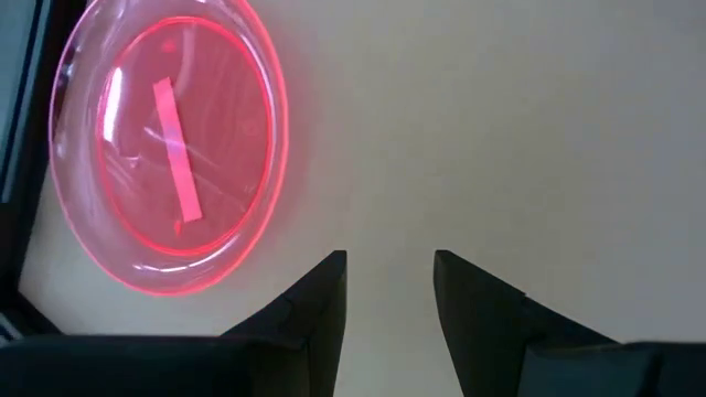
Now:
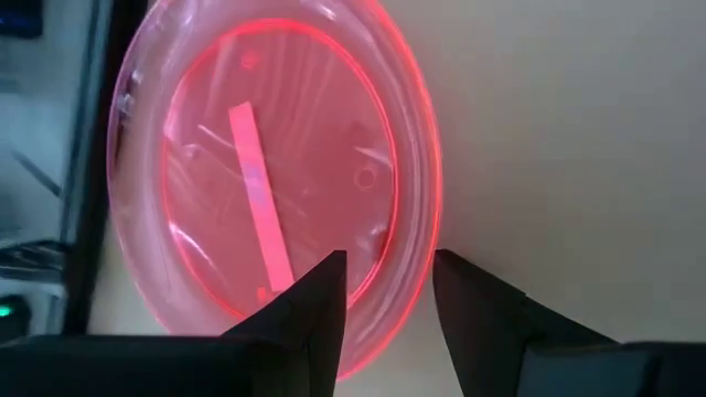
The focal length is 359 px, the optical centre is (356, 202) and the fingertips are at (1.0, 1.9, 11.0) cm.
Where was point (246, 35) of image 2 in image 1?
[165, 28]
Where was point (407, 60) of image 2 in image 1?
[268, 49]
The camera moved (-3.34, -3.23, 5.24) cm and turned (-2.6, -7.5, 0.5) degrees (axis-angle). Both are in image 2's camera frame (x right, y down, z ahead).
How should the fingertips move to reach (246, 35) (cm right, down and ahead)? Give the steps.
Match in image 1: (165, 28)
Lens distortion: small, but the point shifts too little to triangulate reliably
Depth by eye ≈ 13.1 cm
Right of the camera = (x - centre x) * depth / focal length = (246 - 356) * 13.1 / 359 = -4.0 cm
Down from the camera = (y - centre y) * depth / focal length = (35 - 202) * 13.1 / 359 = -6.1 cm
From the fingertips = (right, down, depth) - fingertips = (-4.0, -6.1, 13.1) - (1.0, 1.9, 11.0) = (-5.0, -8.0, 2.1) cm
Between the fingers? no
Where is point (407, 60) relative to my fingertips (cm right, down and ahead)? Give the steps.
Match in image 1: (268, 49)
Lens distortion: small
With the camera's turn undone = (268, 49) rotated by (2.6, 7.5, -0.5) degrees = (314, 34)
Disparity in x = 314 - 407 = -93 px
Pixels from centre = 314 - 356 = -42 px
Depth = (focal length * move right - pixels from centre * move ahead) / disparity = (359 * (-3.34) - (-42) * 5.24) / (-93) = (-1199.06 - (-220.08)) / (-93) = -978.98 / (-93) = 10.5 cm
Right of the camera = (x - centre x) * depth / focal length = (407 - 356) * 10.5 / 359 = 1.5 cm
Down from the camera = (y - centre y) * depth / focal length = (60 - 202) * 10.5 / 359 = -4.2 cm
From the fingertips = (right, down, depth) - fingertips = (1.5, -4.2, 10.5) - (1.0, 1.9, 11.0) = (0.5, -6.1, -0.5) cm
Between the fingers? no
